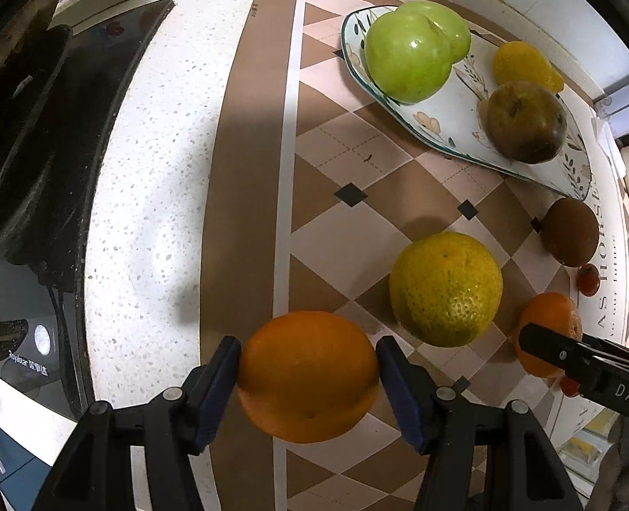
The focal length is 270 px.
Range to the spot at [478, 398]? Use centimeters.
14.1 centimeters

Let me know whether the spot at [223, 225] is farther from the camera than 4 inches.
Yes

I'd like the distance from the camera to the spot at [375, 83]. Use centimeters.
13.9 centimeters

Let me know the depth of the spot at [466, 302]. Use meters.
0.091 meters

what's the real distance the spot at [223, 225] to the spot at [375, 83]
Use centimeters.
12.4 centimeters

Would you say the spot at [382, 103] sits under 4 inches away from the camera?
No

